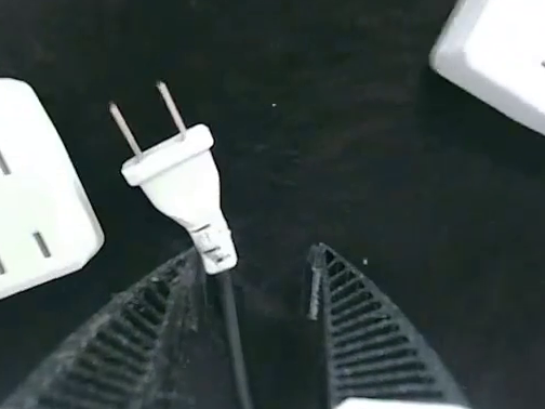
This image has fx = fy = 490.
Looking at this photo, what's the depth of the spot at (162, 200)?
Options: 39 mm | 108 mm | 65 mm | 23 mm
108 mm

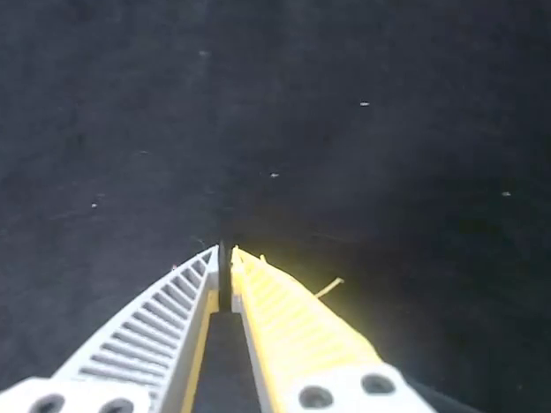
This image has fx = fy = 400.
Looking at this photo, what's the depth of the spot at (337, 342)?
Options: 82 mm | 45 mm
82 mm

